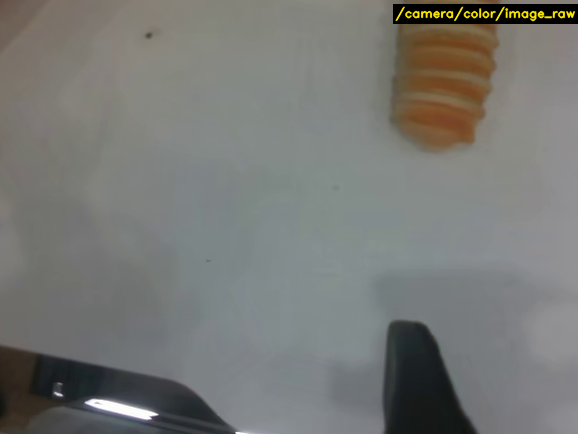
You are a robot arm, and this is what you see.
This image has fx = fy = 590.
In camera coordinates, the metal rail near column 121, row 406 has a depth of 41 cm.
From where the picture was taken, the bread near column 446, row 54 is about 37 cm away.
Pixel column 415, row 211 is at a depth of 41 cm.
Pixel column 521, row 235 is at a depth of 40 cm.
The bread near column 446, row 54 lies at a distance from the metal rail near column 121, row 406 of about 32 cm.
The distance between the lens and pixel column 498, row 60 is 41 cm.
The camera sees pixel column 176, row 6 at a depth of 44 cm.
